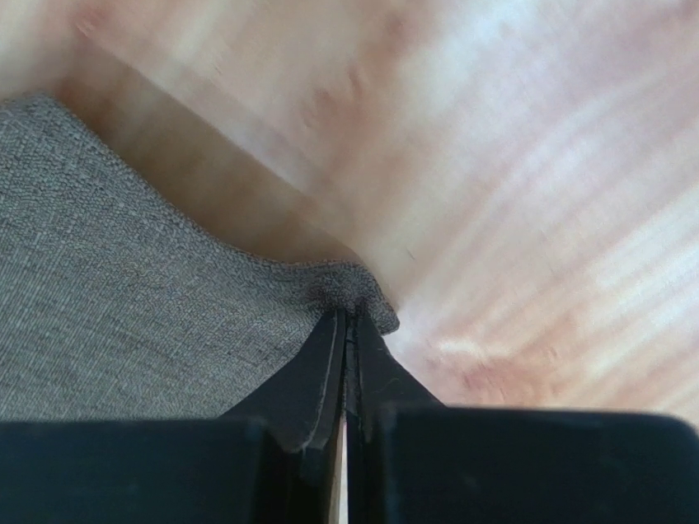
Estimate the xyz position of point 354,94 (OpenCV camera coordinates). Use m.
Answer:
(0.001, -0.040, 0.127)

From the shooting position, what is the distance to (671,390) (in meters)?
0.165

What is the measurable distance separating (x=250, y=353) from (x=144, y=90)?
0.259 ft

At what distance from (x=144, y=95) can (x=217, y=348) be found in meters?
0.074

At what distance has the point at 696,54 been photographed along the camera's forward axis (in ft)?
0.394

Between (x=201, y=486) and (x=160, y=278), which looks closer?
(x=201, y=486)

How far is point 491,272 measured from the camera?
0.148 m

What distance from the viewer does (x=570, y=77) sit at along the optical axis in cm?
12.3

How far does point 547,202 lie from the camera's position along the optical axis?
0.138 meters

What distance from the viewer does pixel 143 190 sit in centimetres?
13.6

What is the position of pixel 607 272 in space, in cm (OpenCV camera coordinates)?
(7.1, 0.3, 14.6)

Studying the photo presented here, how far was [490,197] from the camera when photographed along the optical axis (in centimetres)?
13.8

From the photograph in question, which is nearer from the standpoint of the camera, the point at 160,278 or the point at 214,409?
the point at 160,278

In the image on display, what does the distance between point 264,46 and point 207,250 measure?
0.055m

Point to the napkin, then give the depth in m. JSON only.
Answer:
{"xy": [10, 293], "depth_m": 0.151}

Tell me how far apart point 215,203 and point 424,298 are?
0.064 metres

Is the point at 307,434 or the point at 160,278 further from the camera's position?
the point at 160,278

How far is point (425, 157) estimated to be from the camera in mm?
134
